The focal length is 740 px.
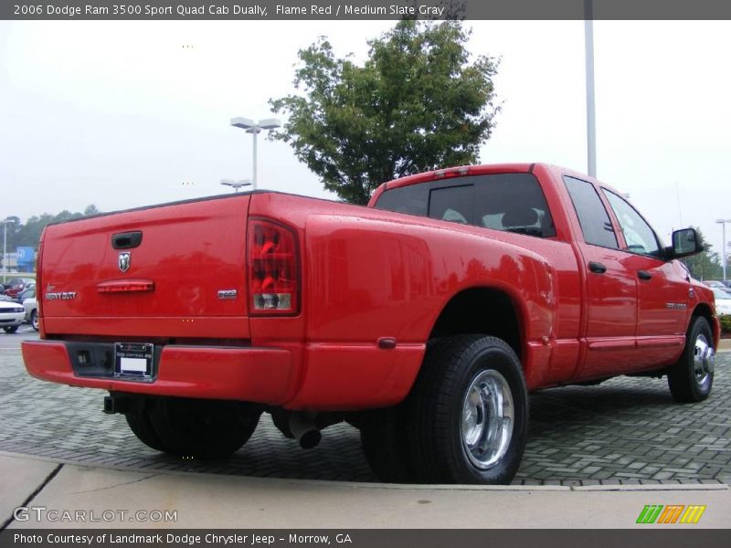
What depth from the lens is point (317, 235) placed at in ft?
10.1

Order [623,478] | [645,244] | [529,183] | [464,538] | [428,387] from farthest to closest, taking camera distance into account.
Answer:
1. [645,244]
2. [529,183]
3. [623,478]
4. [428,387]
5. [464,538]

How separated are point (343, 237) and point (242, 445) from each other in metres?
2.21

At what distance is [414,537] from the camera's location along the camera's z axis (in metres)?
2.85

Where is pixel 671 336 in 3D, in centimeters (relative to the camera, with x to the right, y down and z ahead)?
(252, 52, 612)

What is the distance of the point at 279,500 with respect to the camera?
11.1 ft

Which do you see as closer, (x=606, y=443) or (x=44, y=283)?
(x=44, y=283)

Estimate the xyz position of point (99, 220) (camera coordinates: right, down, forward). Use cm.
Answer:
(-135, -27, 377)

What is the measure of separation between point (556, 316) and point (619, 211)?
1.74 m

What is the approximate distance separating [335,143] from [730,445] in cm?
1167

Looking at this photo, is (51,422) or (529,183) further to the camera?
(51,422)

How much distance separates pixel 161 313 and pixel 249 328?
55 centimetres

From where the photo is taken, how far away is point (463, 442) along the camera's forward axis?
3.57m

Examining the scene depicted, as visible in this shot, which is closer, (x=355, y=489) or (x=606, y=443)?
(x=355, y=489)

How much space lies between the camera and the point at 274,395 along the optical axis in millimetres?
3033

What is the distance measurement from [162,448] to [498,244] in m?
2.45

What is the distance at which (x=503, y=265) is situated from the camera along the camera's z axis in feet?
13.1

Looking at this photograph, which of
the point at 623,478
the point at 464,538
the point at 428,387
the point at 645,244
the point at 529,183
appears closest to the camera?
the point at 464,538

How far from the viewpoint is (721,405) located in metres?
6.67

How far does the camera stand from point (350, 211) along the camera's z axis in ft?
10.8

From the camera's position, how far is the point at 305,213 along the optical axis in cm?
312

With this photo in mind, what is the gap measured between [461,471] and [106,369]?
1780mm

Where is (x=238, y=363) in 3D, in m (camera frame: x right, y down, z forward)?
(-0.51, 0.36, 2.99)
